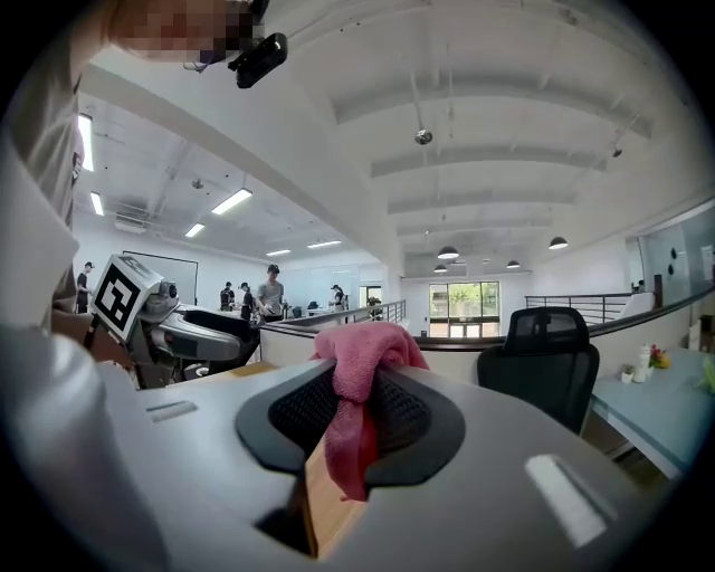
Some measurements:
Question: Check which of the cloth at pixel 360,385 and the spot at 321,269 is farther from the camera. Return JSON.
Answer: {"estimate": "spot at 321,269"}

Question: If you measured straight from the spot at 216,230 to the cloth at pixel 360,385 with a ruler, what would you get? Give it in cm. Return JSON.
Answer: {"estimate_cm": 707}

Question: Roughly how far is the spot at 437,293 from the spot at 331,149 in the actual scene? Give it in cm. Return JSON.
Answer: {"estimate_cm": 644}

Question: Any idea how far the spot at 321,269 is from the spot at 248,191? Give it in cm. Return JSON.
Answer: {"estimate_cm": 413}

